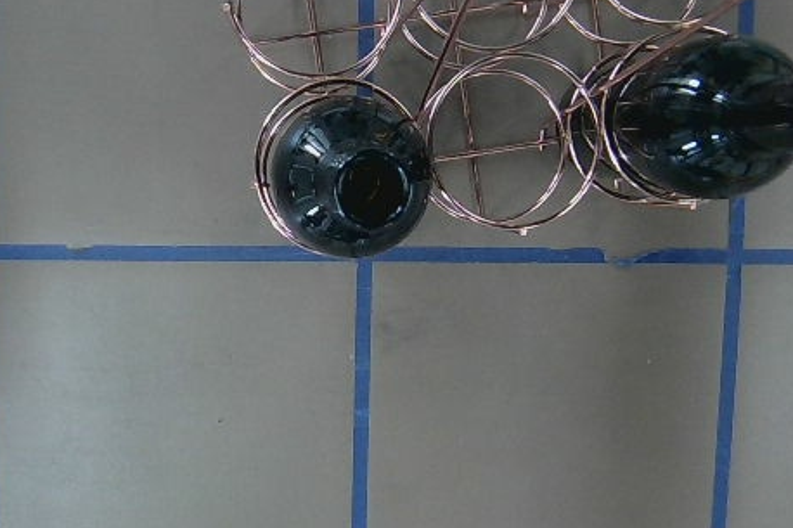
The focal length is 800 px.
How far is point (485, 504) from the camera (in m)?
0.52
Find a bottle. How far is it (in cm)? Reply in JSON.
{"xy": [352, 165], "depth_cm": 25.2}
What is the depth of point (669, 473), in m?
0.52
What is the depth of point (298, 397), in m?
0.52
